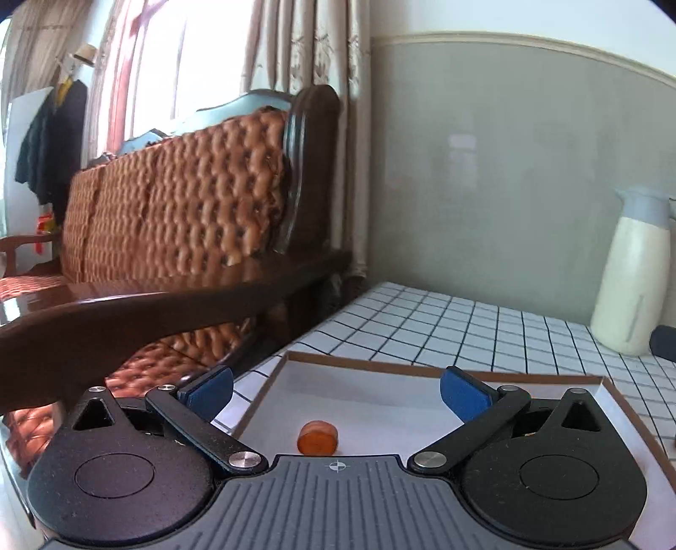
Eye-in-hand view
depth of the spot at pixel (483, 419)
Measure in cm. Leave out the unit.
7.4

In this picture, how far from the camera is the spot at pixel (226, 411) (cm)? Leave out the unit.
26.2

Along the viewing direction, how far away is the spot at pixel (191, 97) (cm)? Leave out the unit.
100.0

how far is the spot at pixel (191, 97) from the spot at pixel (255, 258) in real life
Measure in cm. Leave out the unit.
98.1

